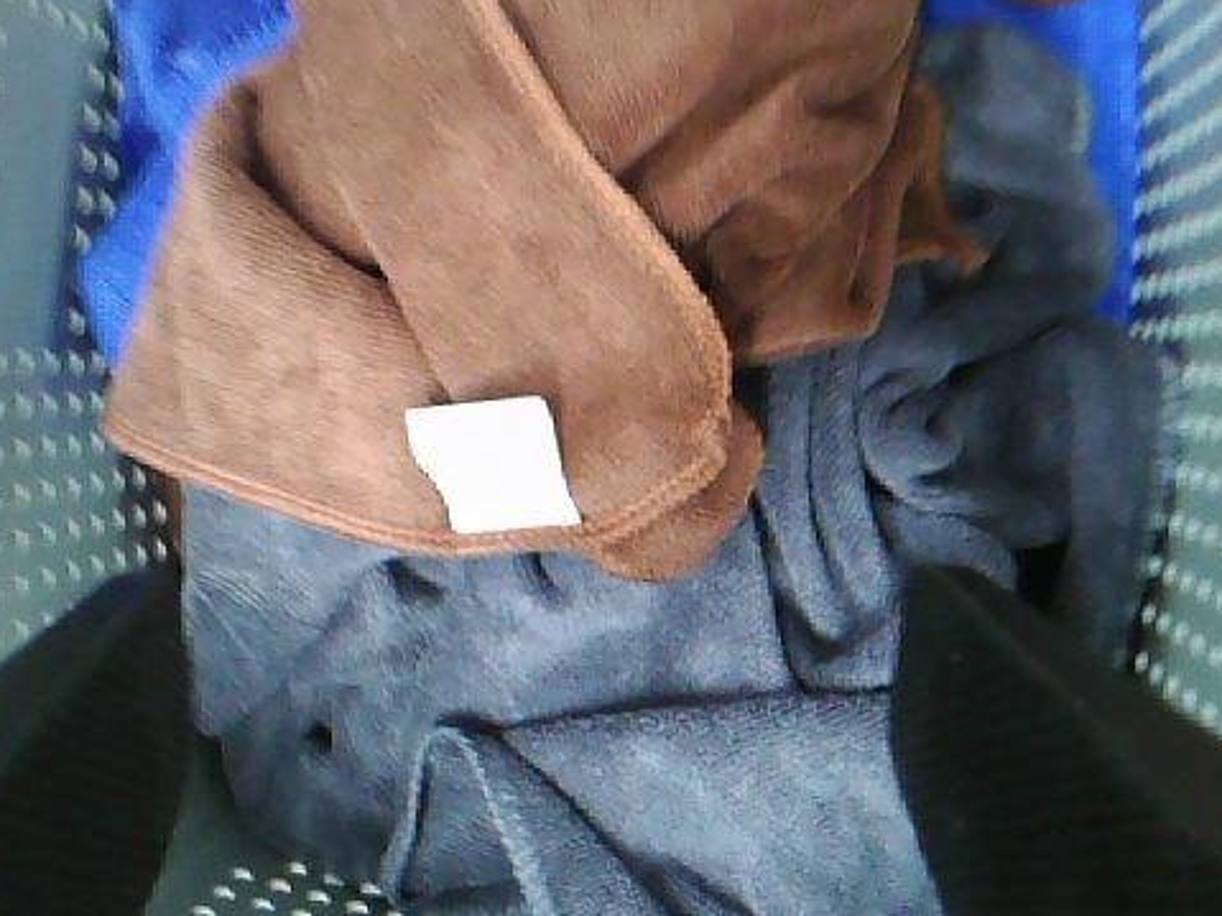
Q1. For a two-finger grasp, how wide is the white label?
Options: 2.7 cm | 1.5 cm
A1. 2.7 cm

Q2. Between the brown towel near (567, 108) and the blue towel near (182, 3), what's closest to the camera?
Options: the brown towel | the blue towel
A2. the brown towel

Q3. Say the depth of the white label.
Options: 11.7 cm | 51.7 cm | 108.9 cm | 24.5 cm
A3. 24.5 cm

